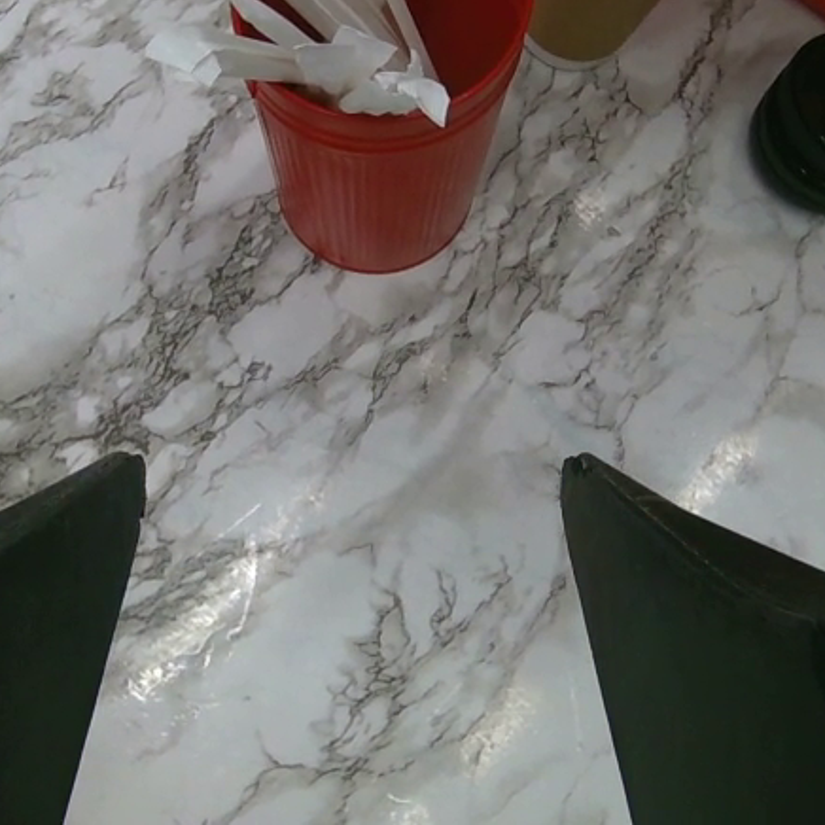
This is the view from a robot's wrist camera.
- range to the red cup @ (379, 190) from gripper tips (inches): 6.7
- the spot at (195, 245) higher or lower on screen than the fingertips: higher
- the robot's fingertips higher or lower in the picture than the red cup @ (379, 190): lower
